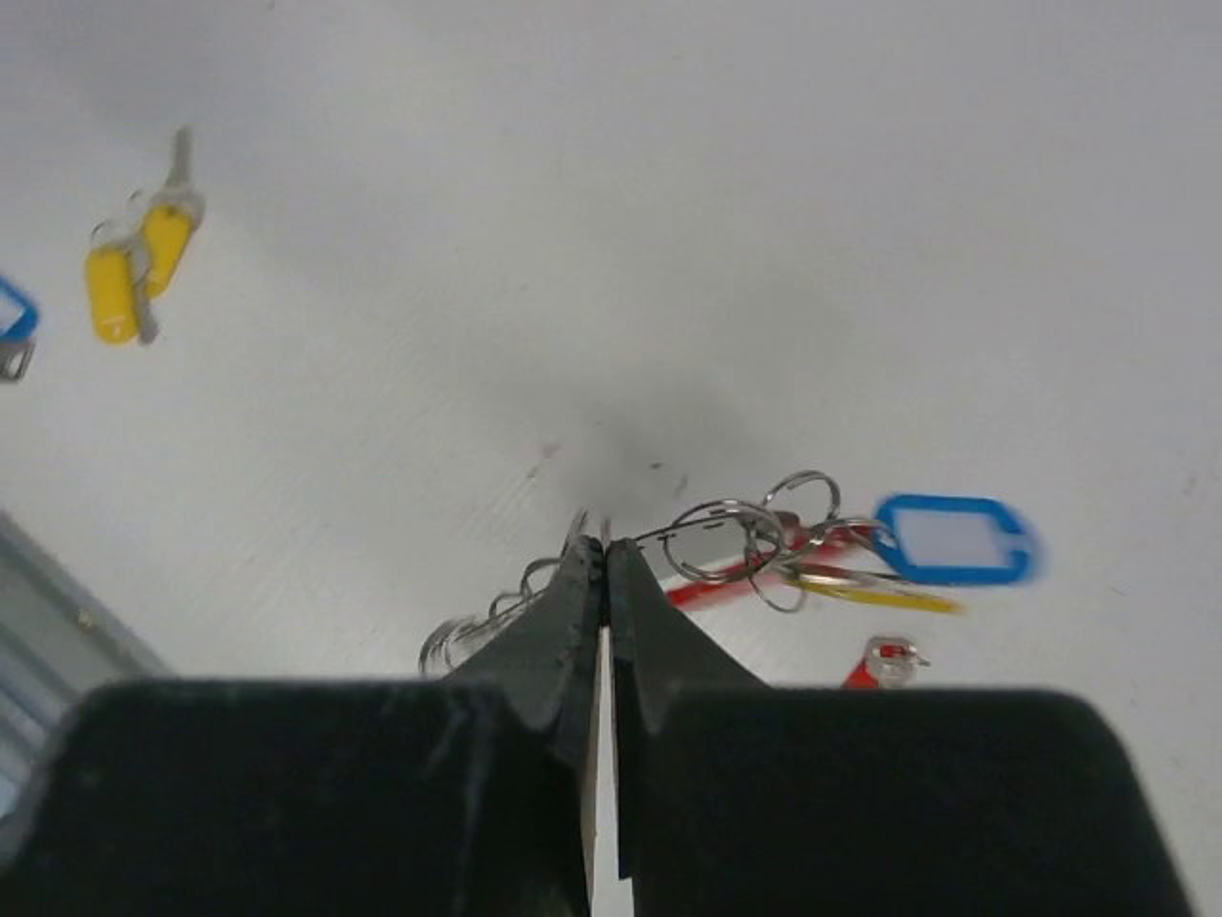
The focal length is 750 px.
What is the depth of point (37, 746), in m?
0.357
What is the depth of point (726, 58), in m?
0.383
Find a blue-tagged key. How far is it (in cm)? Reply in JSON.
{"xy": [951, 539], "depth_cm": 37.5}
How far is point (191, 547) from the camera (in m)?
0.362
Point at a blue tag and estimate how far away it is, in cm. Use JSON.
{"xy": [20, 314], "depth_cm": 36.2}
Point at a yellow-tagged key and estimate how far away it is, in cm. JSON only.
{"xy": [176, 211], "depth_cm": 36.6}
